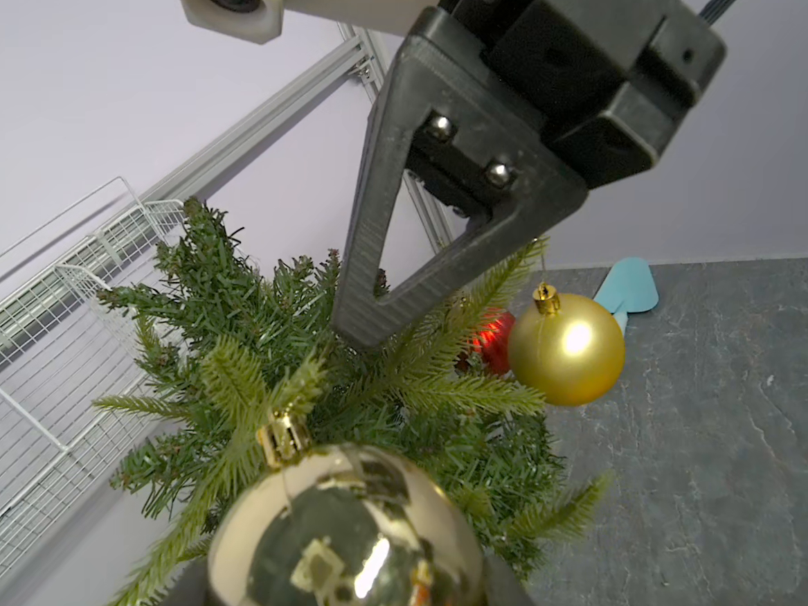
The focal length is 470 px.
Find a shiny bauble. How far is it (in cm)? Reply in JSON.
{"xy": [566, 339], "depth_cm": 23.9}
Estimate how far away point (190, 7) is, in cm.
14.1
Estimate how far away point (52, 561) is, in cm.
49.1
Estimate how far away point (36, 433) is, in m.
0.473
